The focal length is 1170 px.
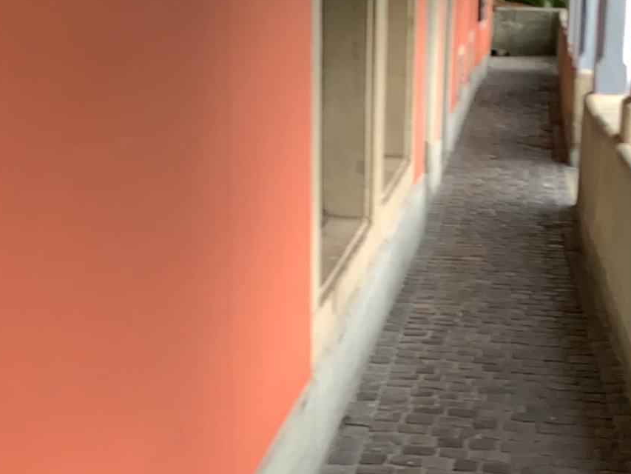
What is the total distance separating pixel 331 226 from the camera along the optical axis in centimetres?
430

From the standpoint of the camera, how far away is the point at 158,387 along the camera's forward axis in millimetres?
1983

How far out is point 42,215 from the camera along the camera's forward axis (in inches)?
58.6

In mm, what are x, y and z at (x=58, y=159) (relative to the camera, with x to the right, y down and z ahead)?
(-328, -98, 1529)

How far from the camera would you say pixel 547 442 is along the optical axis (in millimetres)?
3803

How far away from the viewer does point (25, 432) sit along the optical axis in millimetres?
1456

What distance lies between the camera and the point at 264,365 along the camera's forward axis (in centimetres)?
283

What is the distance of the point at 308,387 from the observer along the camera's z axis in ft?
11.3

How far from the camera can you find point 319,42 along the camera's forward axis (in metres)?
3.95

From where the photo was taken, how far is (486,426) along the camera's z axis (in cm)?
395
